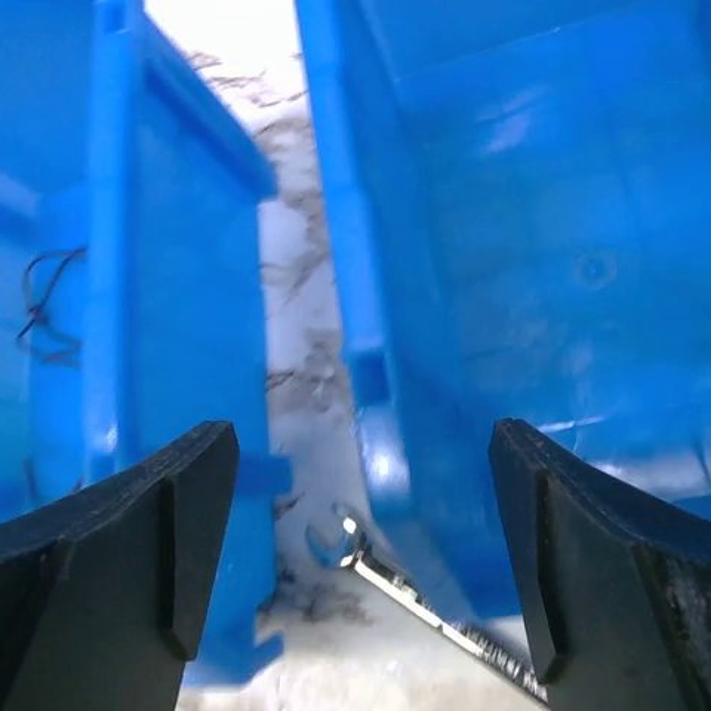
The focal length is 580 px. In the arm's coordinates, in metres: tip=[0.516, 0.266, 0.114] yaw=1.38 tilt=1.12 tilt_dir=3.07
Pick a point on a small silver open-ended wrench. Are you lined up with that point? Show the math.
Small silver open-ended wrench: pixel (350, 554)
Going straight down, the gripper lands at: (362, 435)
Error right in the picture ≈ -0.032 m
Error up in the picture ≈ -0.038 m
Picture right, in the arm's axes = (cos(yaw), sin(yaw)) = (cos(1.38), sin(1.38)) = (0.190, 0.982)
Picture up, in the arm's axes = (-sin(yaw), cos(yaw)) = (-0.982, 0.190)
Move = error right × picture right + error up × picture up = -0.032 × (0.190, 0.982) + (-0.038) × (-0.982, 0.190) = (0.031, -0.039) m
New position = tip + move = (0.516, 0.266) + (0.031, -0.039) = (0.547, 0.227) m
Distance to move = √(0.031² + (-0.039)²) = 0.050 m
Lined up (within 0.02 m)? 0.050 ≥ 0.02, so no
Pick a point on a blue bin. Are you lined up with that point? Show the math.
Blue bin: pixel (591, 199)
Going straight down, the gripper lands at: (362, 435)
Error right in the picture ≈ 0.072 m
Error up in the picture ≈ 0.102 m
Picture right, in the arm's axes = (cos(yaw), sin(yaw)) = (cos(1.38), sin(1.38)) = (0.190, 0.982)
Picture up, in the arm's axes = (-sin(yaw), cos(yaw)) = (-0.982, 0.190)
Move = error right × picture right + error up × picture up = 0.072 × (0.190, 0.982) + 0.102 × (-0.982, 0.190) = (-0.086, 0.090) m
New position = tip + move = (0.516, 0.266) + (-0.086, 0.090) = (0.430, 0.356) m
Distance to move = √((-0.086)² + 0.090²) = 0.124 m
Lined up (within 0.02 m)? 0.124 ≥ 0.02, so no
